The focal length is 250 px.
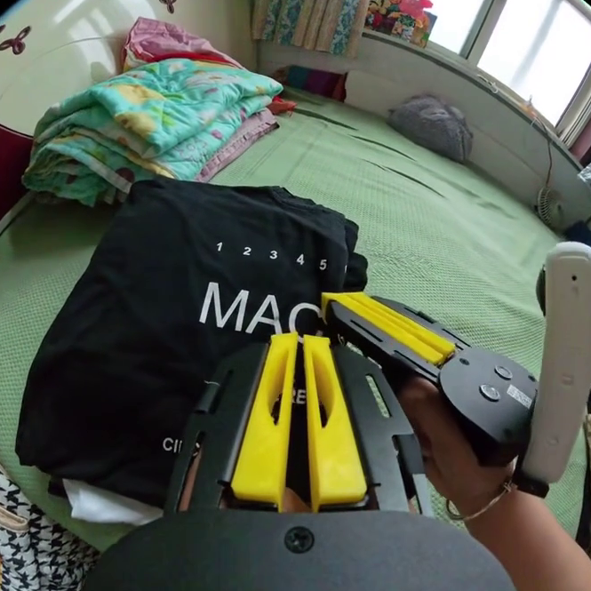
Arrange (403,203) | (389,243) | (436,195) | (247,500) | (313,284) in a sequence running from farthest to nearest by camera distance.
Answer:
(436,195) → (403,203) → (389,243) → (313,284) → (247,500)

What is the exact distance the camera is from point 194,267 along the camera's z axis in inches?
10.07

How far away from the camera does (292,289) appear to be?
0.924 ft

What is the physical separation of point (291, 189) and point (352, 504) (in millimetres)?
602

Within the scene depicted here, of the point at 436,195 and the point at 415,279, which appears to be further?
the point at 436,195

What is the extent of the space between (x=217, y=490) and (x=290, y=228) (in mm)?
310

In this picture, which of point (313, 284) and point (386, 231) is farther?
point (386, 231)

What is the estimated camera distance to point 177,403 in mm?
196

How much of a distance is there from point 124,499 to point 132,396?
4.87 inches

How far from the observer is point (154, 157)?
37.1 centimetres

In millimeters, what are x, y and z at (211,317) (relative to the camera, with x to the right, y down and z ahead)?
(-81, 19, 236)

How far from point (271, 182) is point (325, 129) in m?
0.563

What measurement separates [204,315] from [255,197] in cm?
22.8

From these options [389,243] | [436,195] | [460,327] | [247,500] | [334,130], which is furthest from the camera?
[334,130]

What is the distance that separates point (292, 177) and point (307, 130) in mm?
435

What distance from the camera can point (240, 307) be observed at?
0.252m

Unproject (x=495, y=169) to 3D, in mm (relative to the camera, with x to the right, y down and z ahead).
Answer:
(1239, -891, 1211)

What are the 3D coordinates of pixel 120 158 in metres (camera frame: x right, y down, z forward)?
(-0.305, -0.260, 0.354)

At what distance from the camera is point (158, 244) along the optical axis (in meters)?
0.259

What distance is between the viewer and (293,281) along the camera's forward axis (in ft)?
0.942

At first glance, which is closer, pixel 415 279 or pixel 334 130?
pixel 415 279

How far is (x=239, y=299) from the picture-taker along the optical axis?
256 millimetres

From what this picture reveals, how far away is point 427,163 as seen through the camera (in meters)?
0.937
